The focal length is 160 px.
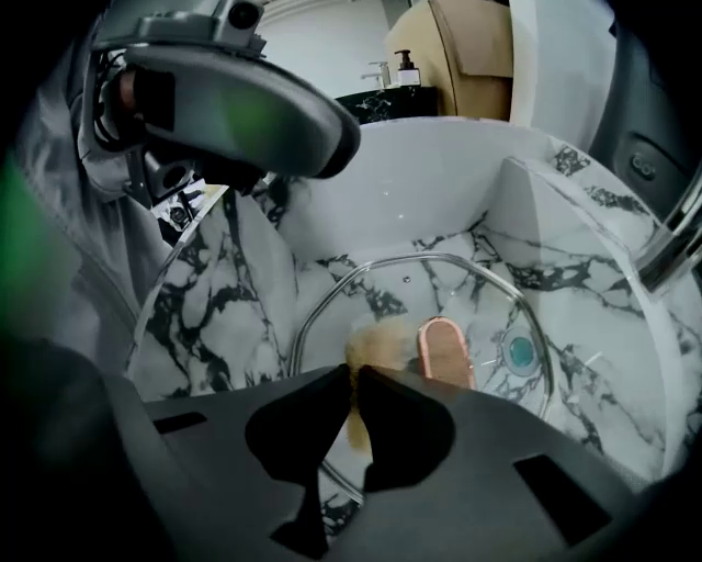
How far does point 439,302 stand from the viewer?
193 mm

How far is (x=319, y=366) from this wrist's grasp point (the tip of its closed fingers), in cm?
9.3

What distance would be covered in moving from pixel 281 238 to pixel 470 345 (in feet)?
0.915

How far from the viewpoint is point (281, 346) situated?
173 millimetres

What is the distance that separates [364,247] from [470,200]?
0.174 metres

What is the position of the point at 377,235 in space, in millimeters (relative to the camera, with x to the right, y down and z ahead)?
(35, -73, 242)

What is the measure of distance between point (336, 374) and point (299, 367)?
11.3cm

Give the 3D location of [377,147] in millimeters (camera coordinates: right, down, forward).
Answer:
(23, -137, 138)

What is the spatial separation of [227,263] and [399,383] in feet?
0.510

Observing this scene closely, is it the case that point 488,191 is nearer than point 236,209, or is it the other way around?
point 236,209

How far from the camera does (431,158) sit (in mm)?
147

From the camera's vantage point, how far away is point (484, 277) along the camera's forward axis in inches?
7.70

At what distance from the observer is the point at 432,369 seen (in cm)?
9.7

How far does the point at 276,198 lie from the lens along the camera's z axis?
0.565 ft

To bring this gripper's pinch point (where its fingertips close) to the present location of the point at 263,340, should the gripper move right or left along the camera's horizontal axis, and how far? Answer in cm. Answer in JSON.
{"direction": "left", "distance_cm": 8.3}

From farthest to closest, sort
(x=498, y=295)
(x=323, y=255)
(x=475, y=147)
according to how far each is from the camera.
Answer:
(x=323, y=255) → (x=498, y=295) → (x=475, y=147)

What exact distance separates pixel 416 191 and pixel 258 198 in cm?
19.2

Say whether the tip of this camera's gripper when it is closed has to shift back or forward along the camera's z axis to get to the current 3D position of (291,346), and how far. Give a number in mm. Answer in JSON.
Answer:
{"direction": "forward", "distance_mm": 84}

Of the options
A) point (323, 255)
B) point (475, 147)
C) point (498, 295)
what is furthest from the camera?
point (323, 255)

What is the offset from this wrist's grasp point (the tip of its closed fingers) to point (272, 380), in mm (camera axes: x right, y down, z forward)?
(-75, 44, 36)

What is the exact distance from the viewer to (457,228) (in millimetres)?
238

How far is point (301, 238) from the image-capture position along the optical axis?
23.0cm

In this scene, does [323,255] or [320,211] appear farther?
[323,255]

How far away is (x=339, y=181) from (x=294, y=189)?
0.052 metres

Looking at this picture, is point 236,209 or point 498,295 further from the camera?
point 498,295

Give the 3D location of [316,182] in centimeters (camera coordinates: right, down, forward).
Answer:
(-4.2, -11.2, 16.4)

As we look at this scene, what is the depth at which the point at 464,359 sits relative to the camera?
9.5 centimetres
